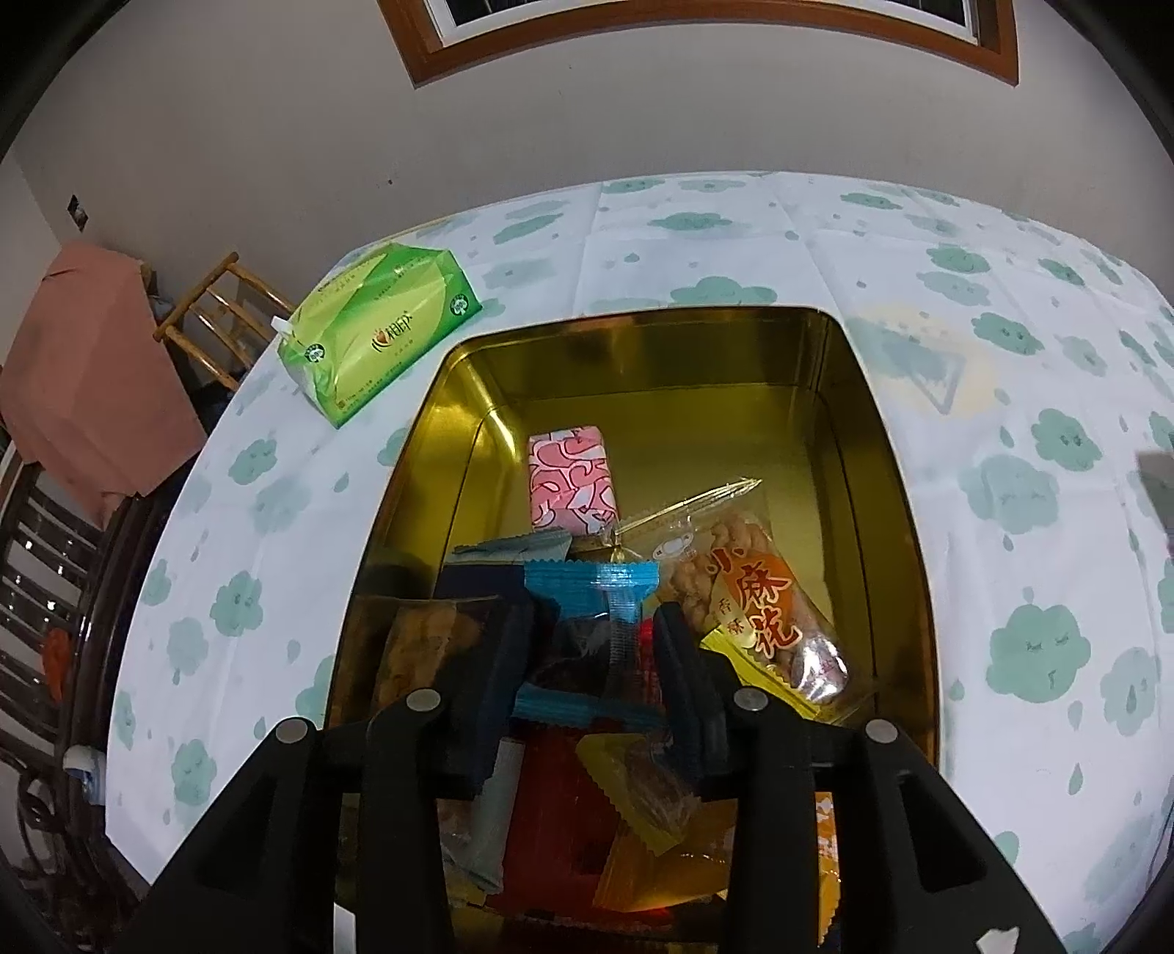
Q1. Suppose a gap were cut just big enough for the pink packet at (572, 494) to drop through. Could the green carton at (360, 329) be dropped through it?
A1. no

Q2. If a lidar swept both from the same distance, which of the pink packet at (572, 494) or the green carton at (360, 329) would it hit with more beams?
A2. the green carton

